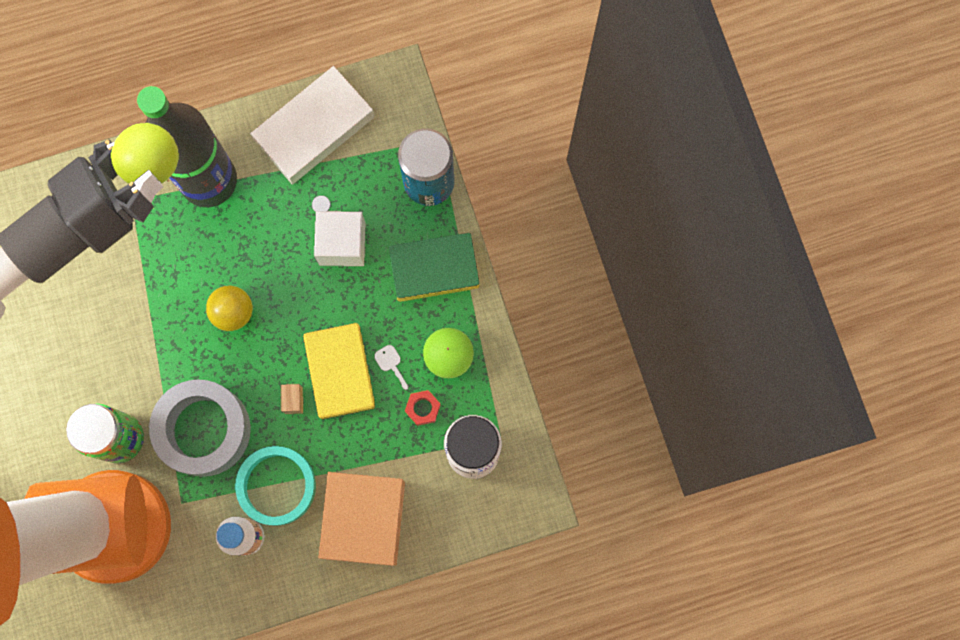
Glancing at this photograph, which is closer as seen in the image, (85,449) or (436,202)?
(85,449)

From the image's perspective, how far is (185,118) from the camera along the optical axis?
1484 millimetres

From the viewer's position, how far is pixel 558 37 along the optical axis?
260.3cm

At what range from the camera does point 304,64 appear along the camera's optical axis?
2.593 m

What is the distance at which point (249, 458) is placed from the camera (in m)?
1.617

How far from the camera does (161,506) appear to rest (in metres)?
1.599

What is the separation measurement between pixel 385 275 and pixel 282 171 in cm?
18.8

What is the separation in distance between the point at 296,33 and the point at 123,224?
4.448 feet

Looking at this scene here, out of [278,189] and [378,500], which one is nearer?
[378,500]

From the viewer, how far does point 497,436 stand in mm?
1501

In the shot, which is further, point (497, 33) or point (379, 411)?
point (497, 33)

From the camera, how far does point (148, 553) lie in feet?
5.204

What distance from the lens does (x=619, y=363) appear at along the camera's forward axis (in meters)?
2.487

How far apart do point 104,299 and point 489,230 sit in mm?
1000

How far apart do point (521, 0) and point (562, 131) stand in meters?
0.283

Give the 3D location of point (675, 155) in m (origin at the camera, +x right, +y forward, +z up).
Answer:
(0.251, 1.690, 0.211)

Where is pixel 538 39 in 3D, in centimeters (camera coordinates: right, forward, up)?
(11.6, 260.2, 55.4)
